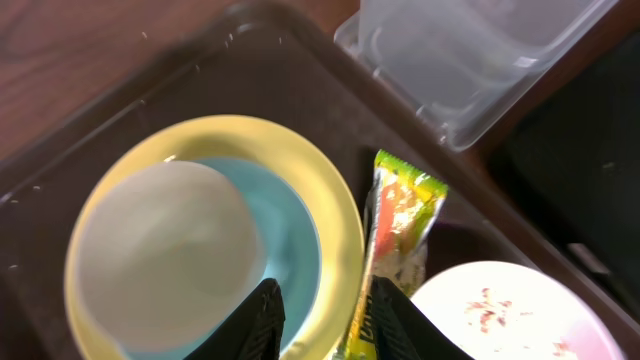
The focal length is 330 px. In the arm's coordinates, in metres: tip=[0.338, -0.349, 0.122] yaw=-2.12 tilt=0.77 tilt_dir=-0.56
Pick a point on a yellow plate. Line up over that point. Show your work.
Yellow plate: pixel (320, 180)
Where the gripper would land: (318, 291)
Offset right in the picture ≈ 0.001 m
Offset up in the picture ≈ 0.072 m
Picture right, in the arm's axes = (cos(yaw), sin(yaw)) = (cos(-2.12), sin(-2.12)) = (-0.522, -0.853)
Picture up, in the arm's axes = (-sin(yaw), cos(yaw)) = (0.853, -0.522)
Move = offset right × picture right + offset up × picture up = 0.001 × (-0.522, -0.853) + 0.072 × (0.853, -0.522) = (0.061, -0.038) m
Goal = tip + move = (0.338, -0.349) + (0.061, -0.038) = (0.399, -0.387) m
Length of the move = √(0.061² + (-0.038)²) = 0.072 m
Lined up before the move (within 0.02 m)? 0.072 ≥ 0.02, so no
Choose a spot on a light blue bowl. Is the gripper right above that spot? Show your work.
Light blue bowl: pixel (290, 235)
Where the gripper would land: (318, 291)
Offset right in the picture ≈ -0.018 m
Offset up in the picture ≈ 0.033 m
Picture right, in the arm's axes = (cos(yaw), sin(yaw)) = (cos(-2.12), sin(-2.12)) = (-0.522, -0.853)
Picture up, in the arm's axes = (-sin(yaw), cos(yaw)) = (0.853, -0.522)
Move = offset right × picture right + offset up × picture up = -0.018 × (-0.522, -0.853) + 0.033 × (0.853, -0.522) = (0.038, -0.002) m
Goal = tip + move = (0.338, -0.349) + (0.038, -0.002) = (0.376, -0.351) m
Length of the move = √(0.038² + (-0.002)²) = 0.038 m
Lined up (within 0.02 m)? 0.038 ≥ 0.02, so no
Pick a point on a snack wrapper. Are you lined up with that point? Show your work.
Snack wrapper: pixel (401, 216)
Where the gripper would land: (318, 291)
Offset right in the picture ≈ 0.055 m
Offset up in the picture ≈ 0.048 m
Picture right, in the arm's axes = (cos(yaw), sin(yaw)) = (cos(-2.12), sin(-2.12)) = (-0.522, -0.853)
Picture up, in the arm's axes = (-sin(yaw), cos(yaw)) = (0.853, -0.522)
Move = offset right × picture right + offset up × picture up = 0.055 × (-0.522, -0.853) + 0.048 × (0.853, -0.522) = (0.012, -0.072) m
Goal = tip + move = (0.338, -0.349) + (0.012, -0.072) = (0.350, -0.421) m
Length of the move = √(0.012² + (-0.072)²) = 0.073 m
Lined up (within 0.02 m)? 0.073 ≥ 0.02, so no
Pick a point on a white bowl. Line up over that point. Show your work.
White bowl: pixel (510, 315)
Where the gripper would land: (318, 291)
Offset right in the picture ≈ 0.116 m
Offset up in the picture ≈ -0.013 m
Picture right, in the arm's axes = (cos(yaw), sin(yaw)) = (cos(-2.12), sin(-2.12)) = (-0.522, -0.853)
Picture up, in the arm's axes = (-sin(yaw), cos(yaw)) = (0.853, -0.522)
Move = offset right × picture right + offset up × picture up = 0.116 × (-0.522, -0.853) + (-0.013) × (0.853, -0.522) = (-0.072, -0.092) m
Goal = tip + move = (0.338, -0.349) + (-0.072, -0.092) = (0.266, -0.441) m
Length of the move = √((-0.072)² + (-0.092)²) = 0.117 m
Lined up before the move (within 0.02 m)? 0.117 ≥ 0.02, so no
